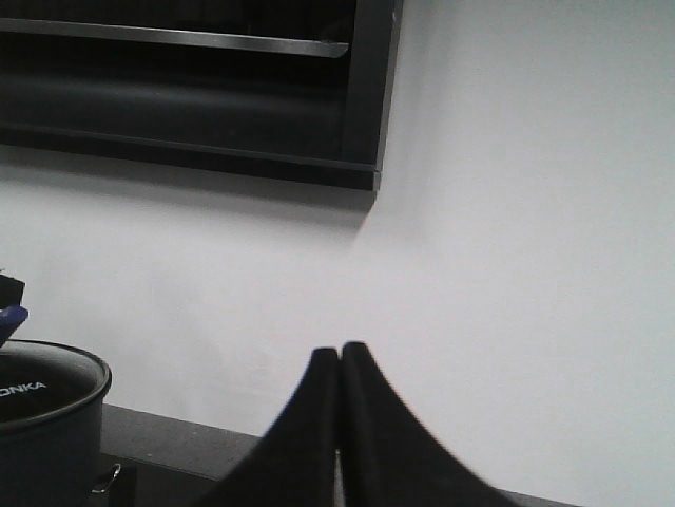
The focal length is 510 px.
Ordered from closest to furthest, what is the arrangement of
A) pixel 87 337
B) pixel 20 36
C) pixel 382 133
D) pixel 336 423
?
pixel 336 423 < pixel 382 133 < pixel 20 36 < pixel 87 337

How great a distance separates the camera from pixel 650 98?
0.503 m

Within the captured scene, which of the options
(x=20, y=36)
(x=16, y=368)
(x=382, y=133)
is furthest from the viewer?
(x=20, y=36)

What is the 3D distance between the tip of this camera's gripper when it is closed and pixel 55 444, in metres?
0.295

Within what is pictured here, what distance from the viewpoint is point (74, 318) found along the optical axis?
0.657m

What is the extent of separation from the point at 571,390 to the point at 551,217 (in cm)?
18.8

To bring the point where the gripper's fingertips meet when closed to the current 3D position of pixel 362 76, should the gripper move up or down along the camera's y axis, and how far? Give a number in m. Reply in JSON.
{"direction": "up", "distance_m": 0.189}

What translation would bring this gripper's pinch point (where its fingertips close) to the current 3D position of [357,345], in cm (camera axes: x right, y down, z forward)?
(0.3, -1.0, -0.8)

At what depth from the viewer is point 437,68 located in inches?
21.27

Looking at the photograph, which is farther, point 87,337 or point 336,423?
point 87,337

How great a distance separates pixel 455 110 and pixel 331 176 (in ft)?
0.492

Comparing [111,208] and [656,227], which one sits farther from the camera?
[111,208]

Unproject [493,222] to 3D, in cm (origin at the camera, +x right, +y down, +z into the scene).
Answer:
(16.2, -2.1, 55.3)

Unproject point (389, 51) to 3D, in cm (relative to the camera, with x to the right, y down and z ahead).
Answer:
(4.5, -17.9, 48.6)

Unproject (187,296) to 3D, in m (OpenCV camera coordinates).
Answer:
(-0.187, 0.065, 0.627)

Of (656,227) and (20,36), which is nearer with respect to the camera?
(656,227)

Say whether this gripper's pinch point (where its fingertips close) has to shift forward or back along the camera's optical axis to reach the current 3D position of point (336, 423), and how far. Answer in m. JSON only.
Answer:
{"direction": "back", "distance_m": 0.032}

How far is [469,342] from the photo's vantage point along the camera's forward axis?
57.5 cm

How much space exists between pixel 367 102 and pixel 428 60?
0.322ft

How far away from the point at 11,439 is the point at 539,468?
1.679 feet

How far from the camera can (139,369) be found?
25.53 inches

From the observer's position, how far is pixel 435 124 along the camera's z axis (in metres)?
0.549

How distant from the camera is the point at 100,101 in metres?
0.573

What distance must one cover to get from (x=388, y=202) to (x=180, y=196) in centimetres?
24.9

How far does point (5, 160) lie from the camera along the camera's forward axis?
2.139ft

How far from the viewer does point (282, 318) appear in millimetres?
611

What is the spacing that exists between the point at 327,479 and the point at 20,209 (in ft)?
2.354
